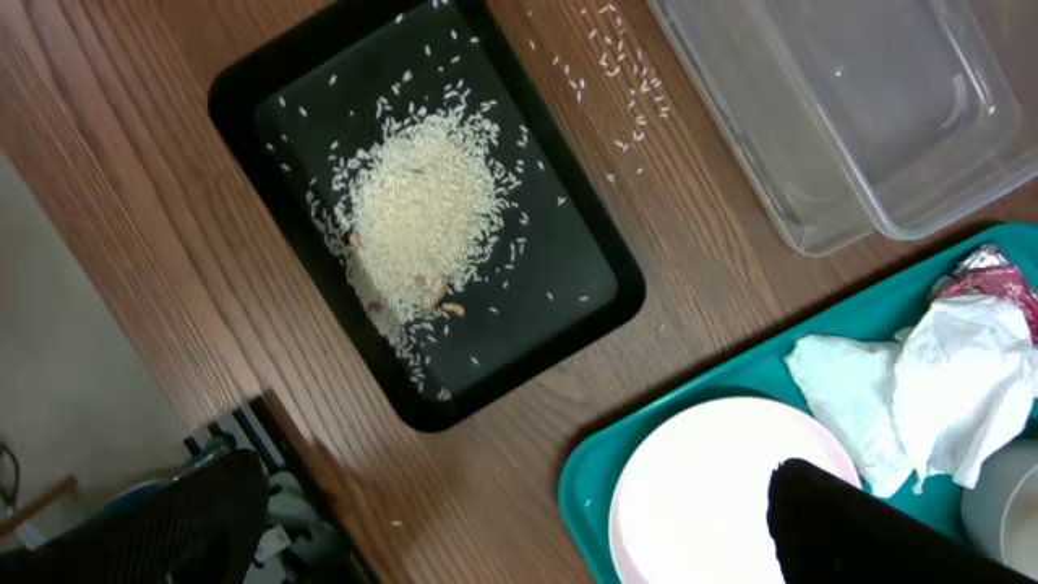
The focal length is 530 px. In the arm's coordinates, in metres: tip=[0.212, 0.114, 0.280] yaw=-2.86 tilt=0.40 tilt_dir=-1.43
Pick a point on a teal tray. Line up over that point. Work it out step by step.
Teal tray: pixel (884, 309)
Where the gripper would land: (496, 315)
Error right in the image ≈ 0.289 m
Error up in the image ≈ 0.006 m
Image right, in the arm's axes = (cos(yaw), sin(yaw)) = (cos(-2.86), sin(-2.86)) = (-0.961, -0.278)
Image up, in the arm's axes = (-sin(yaw), cos(yaw)) = (0.278, -0.961)
Move = error right · image right + error up · image up = 0.289 · (-0.961, -0.278) + 0.006 · (0.278, -0.961) = (-0.276, -0.086) m
Goal = tip + move = (0.212, 0.114) + (-0.276, -0.086) = (-0.064, 0.028) m
Length of the move = √((-0.276)² + (-0.086)²) = 0.289 m
Already lined up (within 0.02 m)? 0.289 ≥ 0.02, so no
